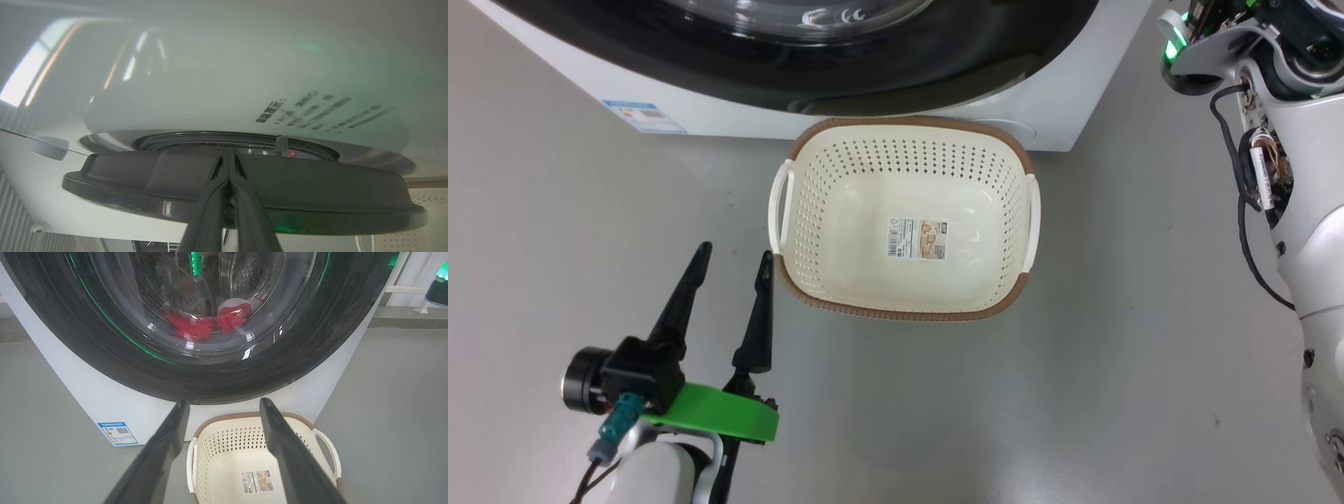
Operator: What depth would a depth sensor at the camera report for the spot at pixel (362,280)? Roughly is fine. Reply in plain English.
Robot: The spot at pixel (362,280) sits 10 in from the camera.
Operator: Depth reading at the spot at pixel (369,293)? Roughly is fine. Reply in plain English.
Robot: Along the camera's viewing axis, the spot at pixel (369,293) is 10 in out.
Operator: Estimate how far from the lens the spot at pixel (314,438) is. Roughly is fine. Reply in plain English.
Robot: In this image, the depth of the spot at pixel (314,438) is roughly 16 in.
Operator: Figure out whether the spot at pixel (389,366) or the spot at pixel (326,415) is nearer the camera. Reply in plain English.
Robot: In the comparison between the spot at pixel (326,415) and the spot at pixel (389,366), the closer to the camera is the spot at pixel (326,415).
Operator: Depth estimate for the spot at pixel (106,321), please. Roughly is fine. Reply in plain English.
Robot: The estimated depth of the spot at pixel (106,321) from the camera is 11 in.
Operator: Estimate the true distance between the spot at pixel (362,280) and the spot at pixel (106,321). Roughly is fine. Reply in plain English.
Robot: The spot at pixel (106,321) lies at a distance from the spot at pixel (362,280) of about 15 in.
